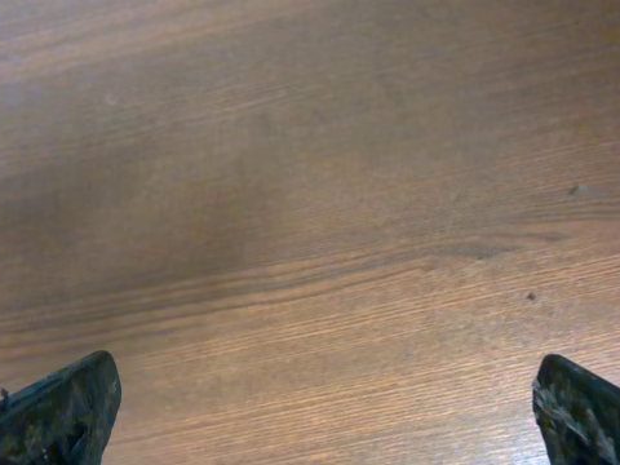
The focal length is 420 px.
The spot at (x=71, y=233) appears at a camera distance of 13.9 inches.
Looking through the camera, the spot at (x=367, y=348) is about 11.4 inches away.
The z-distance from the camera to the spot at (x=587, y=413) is 2.9 inches.
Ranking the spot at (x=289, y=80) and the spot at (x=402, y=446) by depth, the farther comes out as the spot at (x=289, y=80).
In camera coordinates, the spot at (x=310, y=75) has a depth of 14.8 inches.
